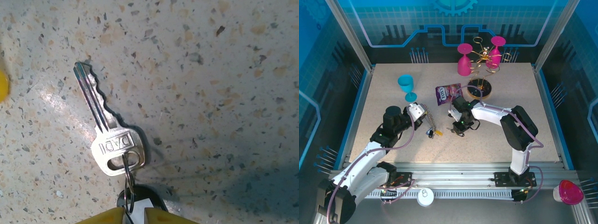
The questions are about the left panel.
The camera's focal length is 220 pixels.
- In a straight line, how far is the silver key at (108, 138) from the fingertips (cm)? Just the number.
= 3.7
